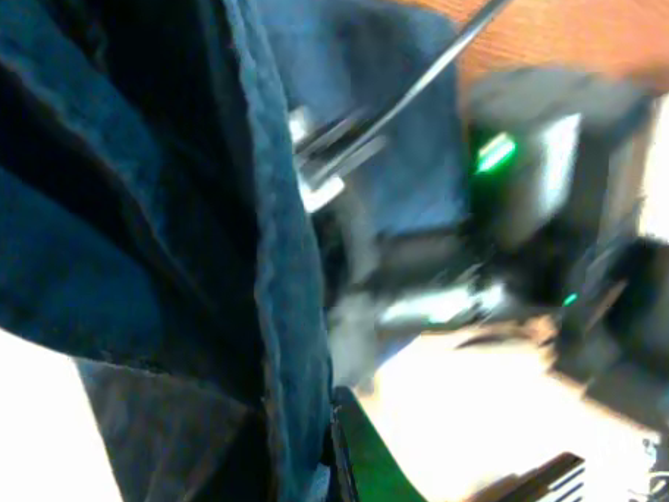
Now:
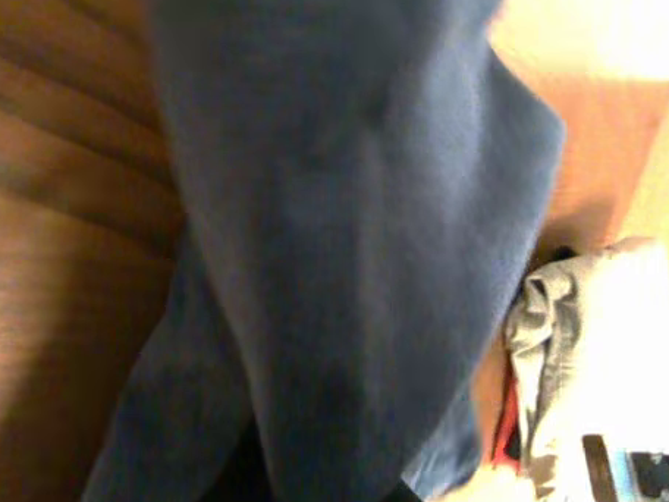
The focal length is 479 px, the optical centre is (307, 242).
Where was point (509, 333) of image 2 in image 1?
hidden
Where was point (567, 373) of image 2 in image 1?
[641, 191]
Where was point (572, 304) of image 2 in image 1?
hidden
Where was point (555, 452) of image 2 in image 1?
hidden
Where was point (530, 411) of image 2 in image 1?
hidden
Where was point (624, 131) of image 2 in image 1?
out of view
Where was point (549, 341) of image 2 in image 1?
hidden
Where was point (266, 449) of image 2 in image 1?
on the gripper
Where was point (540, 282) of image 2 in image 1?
hidden
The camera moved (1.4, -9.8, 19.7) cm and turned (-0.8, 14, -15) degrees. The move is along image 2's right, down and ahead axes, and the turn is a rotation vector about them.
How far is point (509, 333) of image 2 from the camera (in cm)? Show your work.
In image 1: hidden, so can't triangulate
Estimated depth ≈ 41.9 cm
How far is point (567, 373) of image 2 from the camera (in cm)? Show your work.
In image 1: (641, 191)
Lens distortion: small
Corrected for the turn = (641, 191) rotated by (0.8, -14, 15) degrees = (493, 254)
Shift in y = 254 − 373 = -119 px
Pixels from centre = 254 − 242 = 12 px
Depth = (focal length × move down − pixels from centre × move ahead) ÷ shift = (479 × (-9.8) − 12 × 19.7) ÷ (-119) = (-4694.2 − 236.4) ÷ (-119) = -4930.6 ÷ (-119) = 41.4 cm
